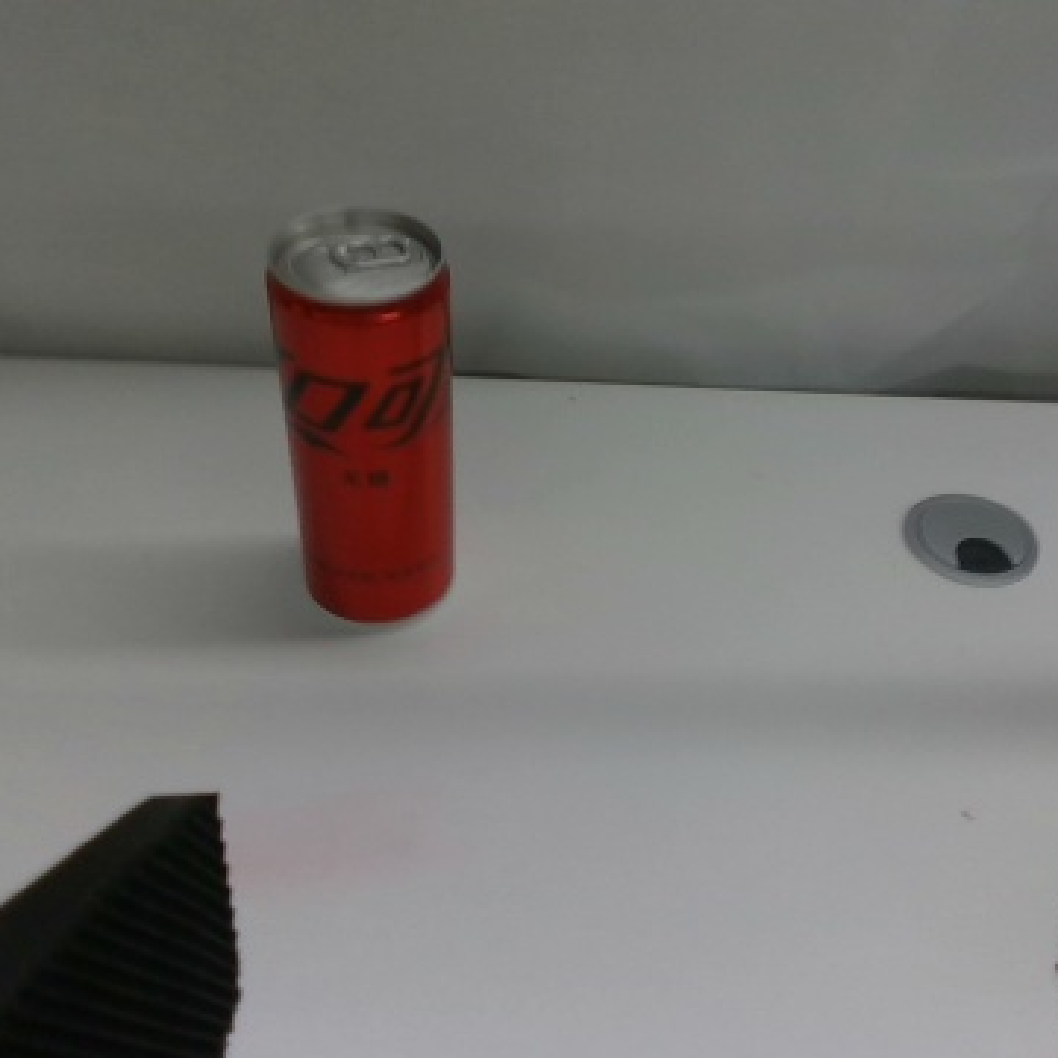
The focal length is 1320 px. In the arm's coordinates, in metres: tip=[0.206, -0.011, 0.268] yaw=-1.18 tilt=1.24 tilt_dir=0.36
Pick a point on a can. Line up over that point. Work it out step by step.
Can: pixel (365, 418)
Spot straight below the gripper: below the picture
Error right in the picture ≈ -0.071 m
Error up in the picture ≈ 0.281 m
Picture right, in the arm's axes = (cos(yaw), sin(yaw)) = (cos(-1.18), sin(-1.18)) = (0.381, -0.925)
Picture up, in the arm's axes = (-sin(yaw), cos(yaw)) = (0.925, 0.381)
Move = error right · picture right + error up · picture up = -0.071 · (0.381, -0.925) + 0.281 · (0.925, 0.381) = (0.233, 0.173) m
Goal = tip + move = (0.206, -0.011) + (0.233, 0.173) = (0.439, 0.162) m
Distance to move = √(0.233² + 0.173²) = 0.290 m
Lined up to begin with (within 0.02 m)? 0.290 ≥ 0.02, so no
